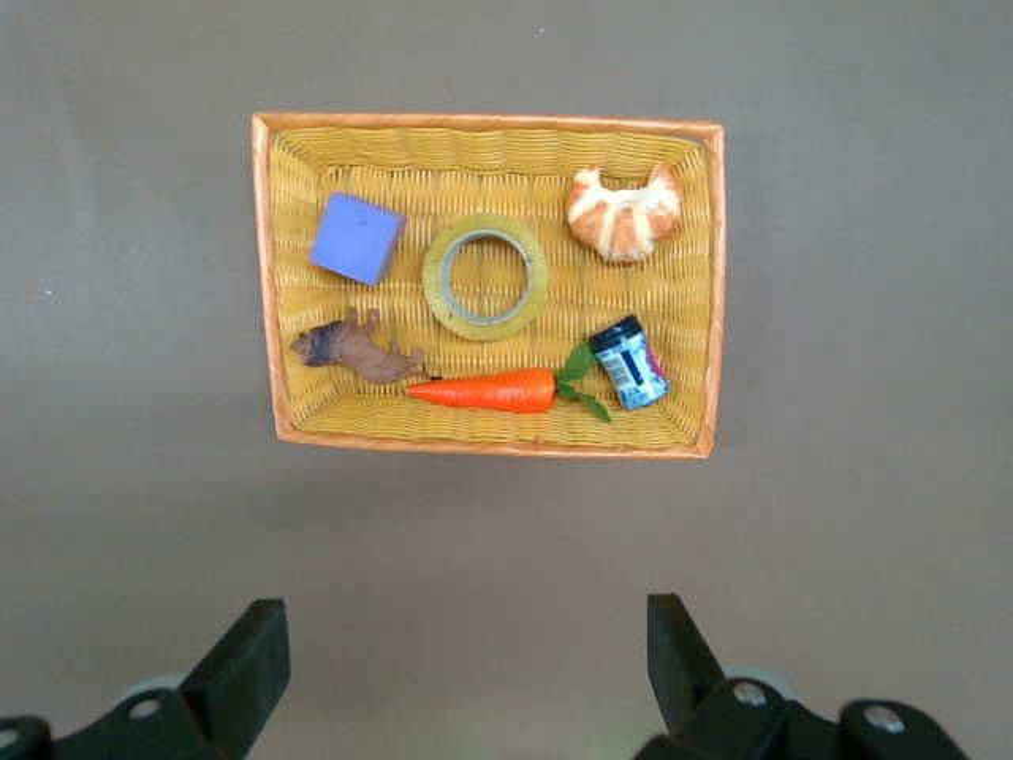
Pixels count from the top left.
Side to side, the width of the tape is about 11.1cm.
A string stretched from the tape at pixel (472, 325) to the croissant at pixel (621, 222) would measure 15.8cm.
